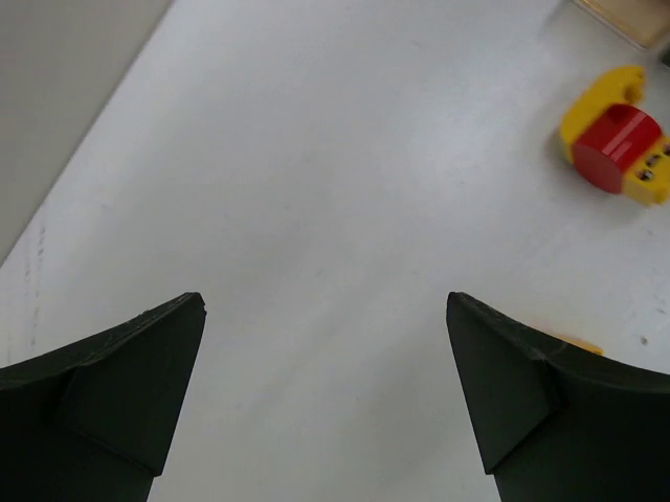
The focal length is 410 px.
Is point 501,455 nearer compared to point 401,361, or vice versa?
point 501,455

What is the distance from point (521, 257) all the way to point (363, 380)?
0.163 metres

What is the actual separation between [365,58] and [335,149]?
0.078 metres

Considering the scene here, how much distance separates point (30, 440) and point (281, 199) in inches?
11.91

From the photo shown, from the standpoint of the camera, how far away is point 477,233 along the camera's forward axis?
0.322 meters

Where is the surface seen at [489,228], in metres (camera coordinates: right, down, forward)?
(0.118, -0.022, 0.320)

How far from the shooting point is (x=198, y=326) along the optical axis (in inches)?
5.98

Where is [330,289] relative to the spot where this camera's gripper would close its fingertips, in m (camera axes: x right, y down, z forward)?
(-0.001, 0.012, 0.204)

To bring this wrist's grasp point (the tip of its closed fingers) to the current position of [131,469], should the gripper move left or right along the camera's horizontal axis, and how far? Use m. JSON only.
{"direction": "left", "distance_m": 0.046}

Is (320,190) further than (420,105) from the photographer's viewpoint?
Yes

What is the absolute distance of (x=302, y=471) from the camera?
1.213 ft

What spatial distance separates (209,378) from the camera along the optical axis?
38.7 centimetres

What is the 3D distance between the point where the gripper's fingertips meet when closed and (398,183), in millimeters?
208

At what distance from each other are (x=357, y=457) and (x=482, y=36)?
361 mm

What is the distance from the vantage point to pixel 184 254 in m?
0.387

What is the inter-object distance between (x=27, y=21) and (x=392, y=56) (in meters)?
0.273

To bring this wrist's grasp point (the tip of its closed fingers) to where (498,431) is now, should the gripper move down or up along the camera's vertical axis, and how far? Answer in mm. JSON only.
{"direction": "down", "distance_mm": 28}

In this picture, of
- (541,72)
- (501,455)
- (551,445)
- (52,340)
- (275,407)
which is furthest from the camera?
(52,340)

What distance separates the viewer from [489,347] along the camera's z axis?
0.357 ft

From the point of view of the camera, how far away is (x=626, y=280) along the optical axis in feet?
0.978

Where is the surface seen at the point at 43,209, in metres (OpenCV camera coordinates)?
(-0.308, -0.049, 0.423)

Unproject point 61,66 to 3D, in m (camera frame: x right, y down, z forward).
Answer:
(-0.232, -0.159, 0.339)

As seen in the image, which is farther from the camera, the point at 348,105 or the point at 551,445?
the point at 348,105

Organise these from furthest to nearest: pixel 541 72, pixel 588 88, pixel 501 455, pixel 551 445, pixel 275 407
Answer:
pixel 275 407
pixel 541 72
pixel 588 88
pixel 501 455
pixel 551 445

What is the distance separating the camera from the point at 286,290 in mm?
364

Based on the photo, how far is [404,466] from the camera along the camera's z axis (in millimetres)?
346

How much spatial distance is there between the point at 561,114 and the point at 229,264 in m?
0.298
